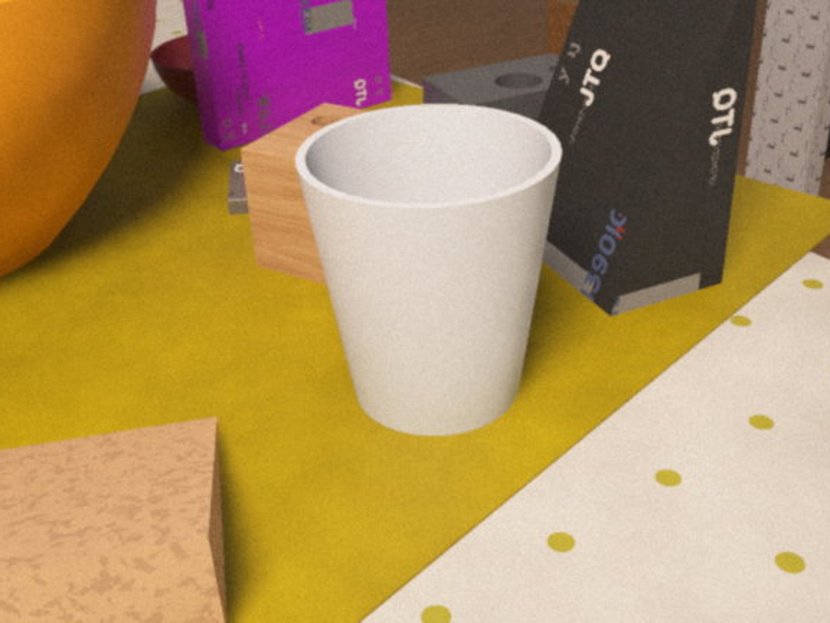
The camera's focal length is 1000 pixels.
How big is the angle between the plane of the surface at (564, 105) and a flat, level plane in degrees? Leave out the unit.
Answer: 69
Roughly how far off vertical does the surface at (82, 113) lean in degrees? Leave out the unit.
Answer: 20
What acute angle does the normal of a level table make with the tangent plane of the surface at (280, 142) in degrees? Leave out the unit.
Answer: 90
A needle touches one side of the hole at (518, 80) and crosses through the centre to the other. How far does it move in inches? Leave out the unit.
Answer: 1
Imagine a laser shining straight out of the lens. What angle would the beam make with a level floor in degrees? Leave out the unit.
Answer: 32
